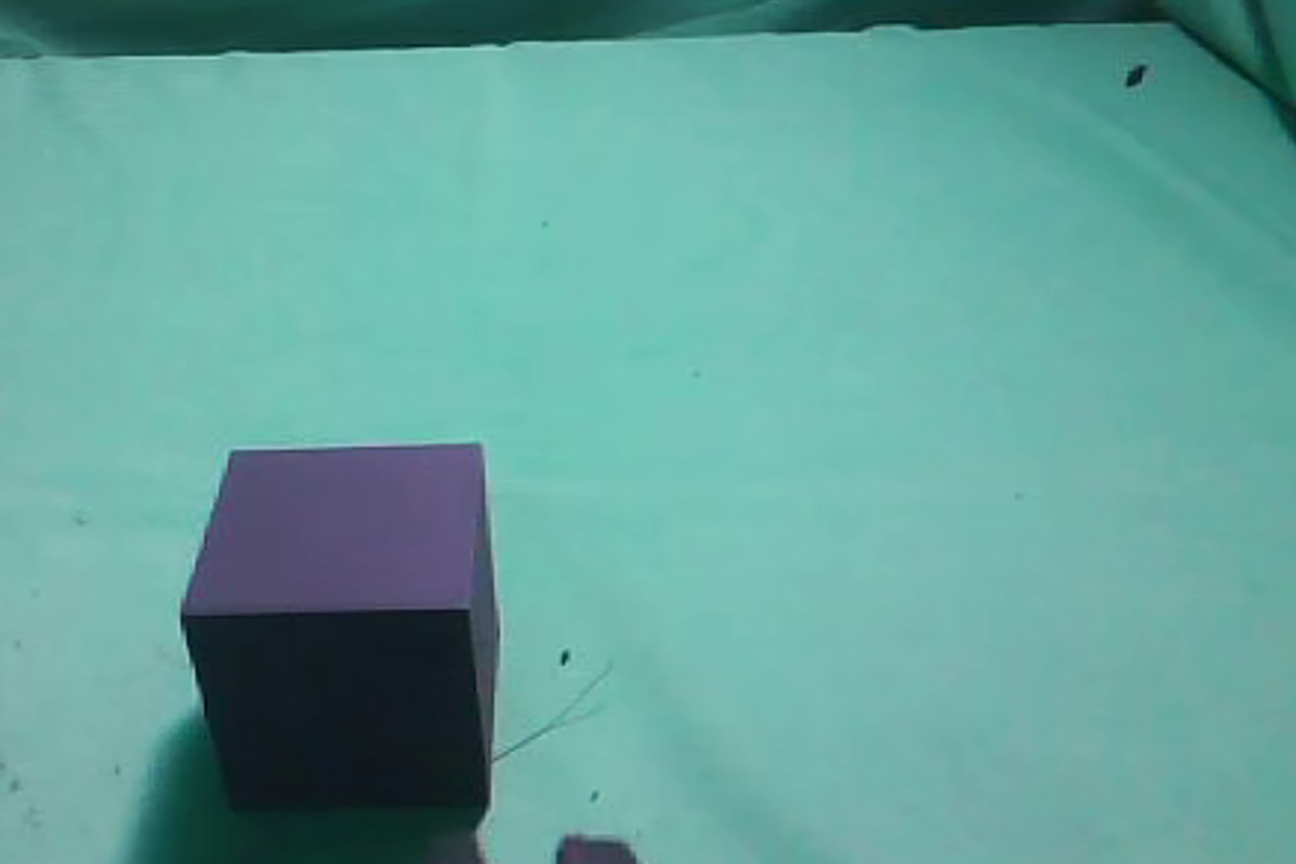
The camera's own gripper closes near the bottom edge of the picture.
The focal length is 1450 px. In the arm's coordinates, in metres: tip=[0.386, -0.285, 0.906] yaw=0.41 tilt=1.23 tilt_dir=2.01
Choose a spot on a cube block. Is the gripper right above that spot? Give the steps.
Cube block: pixel (347, 622)
Going straight down, the gripper lands: below the image
Gap right in the image ≈ -0.034 m
Gap up in the image ≈ 0.111 m
Image right, in the arm's axes = (cos(yaw), sin(yaw)) = (cos(0.41), sin(0.41)) = (0.917, 0.399)
Image up, in the arm's axes = (-sin(yaw), cos(yaw)) = (-0.399, 0.917)
Move = gap right · image right + gap up · image up = -0.034 · (0.917, 0.399) + 0.111 · (-0.399, 0.917) = (-0.075, 0.088) m
Goal = tip + move = (0.386, -0.285) + (-0.075, 0.088) = (0.311, -0.197) m
Length of the move = √((-0.075)² + 0.088²) = 0.116 m
Lined up (within 0.02 m)? 0.116 ≥ 0.02, so no
